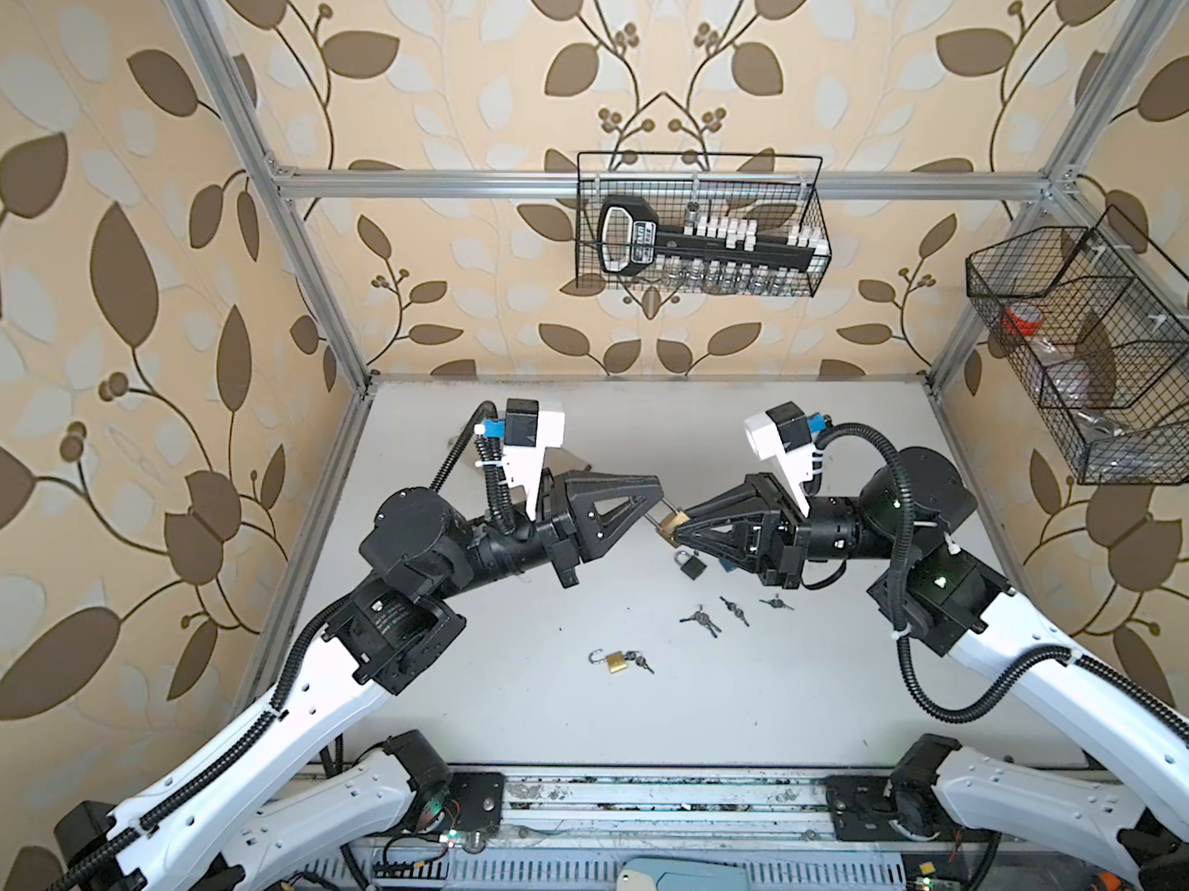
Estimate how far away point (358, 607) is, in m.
0.486
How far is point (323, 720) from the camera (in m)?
0.435
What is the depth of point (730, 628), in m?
0.907
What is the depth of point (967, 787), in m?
0.602
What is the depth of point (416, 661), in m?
0.473
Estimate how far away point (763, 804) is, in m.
0.762
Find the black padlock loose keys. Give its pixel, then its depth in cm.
(700, 615), 90.9 cm
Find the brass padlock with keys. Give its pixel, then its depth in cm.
(615, 662), 86.2 cm
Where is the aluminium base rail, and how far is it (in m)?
(565, 829), 0.739 m
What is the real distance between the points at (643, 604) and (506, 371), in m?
0.578
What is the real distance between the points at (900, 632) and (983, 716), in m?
0.079
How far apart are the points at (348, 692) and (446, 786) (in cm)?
31.2
